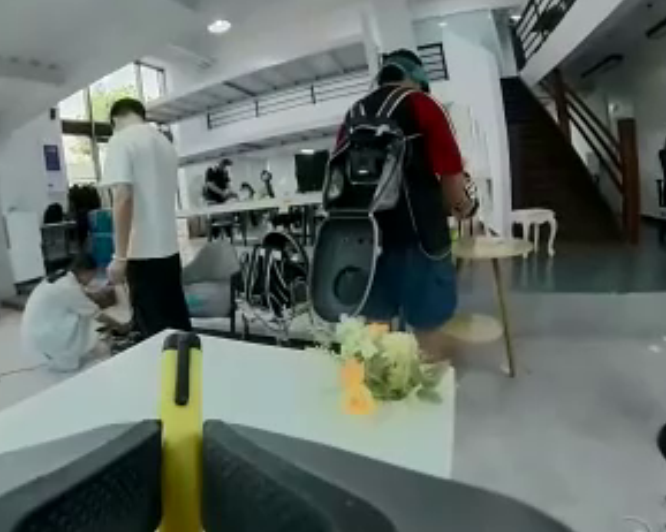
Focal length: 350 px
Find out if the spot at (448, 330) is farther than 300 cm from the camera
No

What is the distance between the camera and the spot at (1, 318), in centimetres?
268.2 cm

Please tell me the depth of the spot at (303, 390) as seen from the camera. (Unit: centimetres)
51.7 cm

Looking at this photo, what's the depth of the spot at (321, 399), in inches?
19.5 in

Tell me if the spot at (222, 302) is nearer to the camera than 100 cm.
No

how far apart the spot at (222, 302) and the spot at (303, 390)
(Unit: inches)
59.0 in

